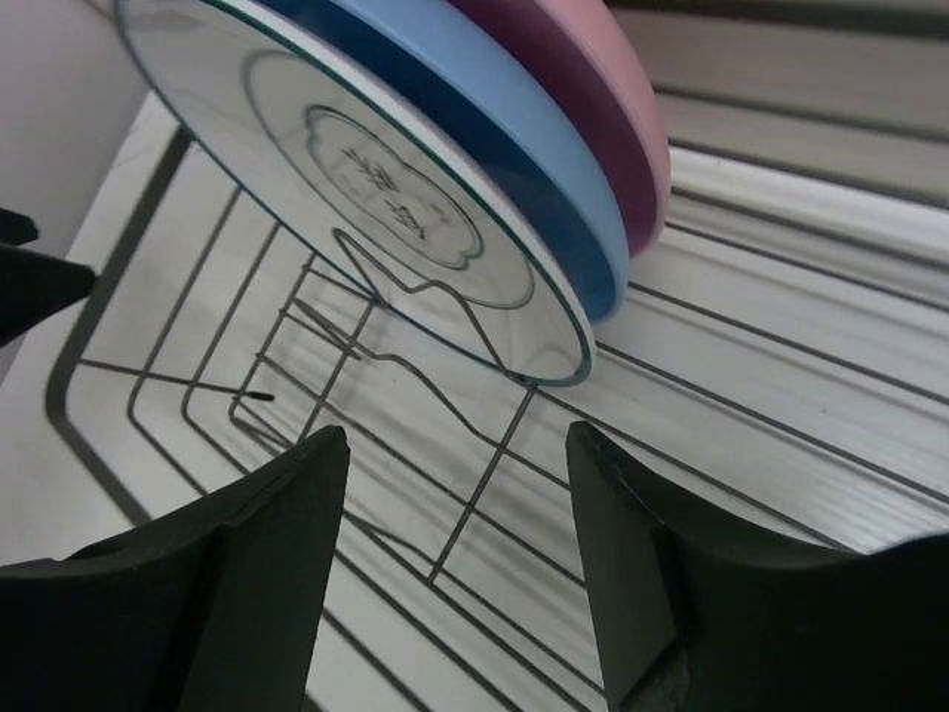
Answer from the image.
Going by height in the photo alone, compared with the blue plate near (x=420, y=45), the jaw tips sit lower.
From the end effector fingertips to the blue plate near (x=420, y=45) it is 9.2 cm.
